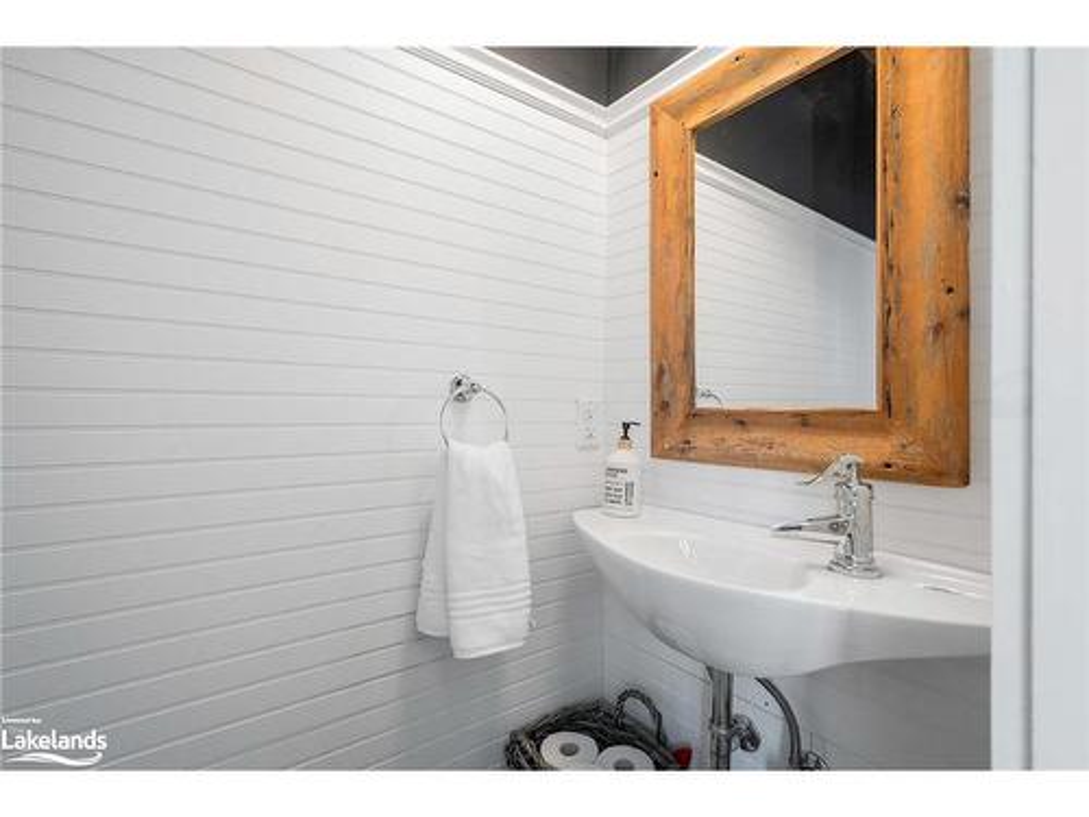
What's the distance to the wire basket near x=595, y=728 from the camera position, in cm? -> 119.3
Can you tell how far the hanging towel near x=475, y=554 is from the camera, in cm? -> 100.3
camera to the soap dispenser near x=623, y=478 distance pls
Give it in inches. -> 45.6
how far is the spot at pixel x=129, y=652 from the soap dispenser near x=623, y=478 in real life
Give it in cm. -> 85.1
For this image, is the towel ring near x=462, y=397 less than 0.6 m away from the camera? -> No.
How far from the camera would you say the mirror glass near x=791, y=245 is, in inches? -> 40.7
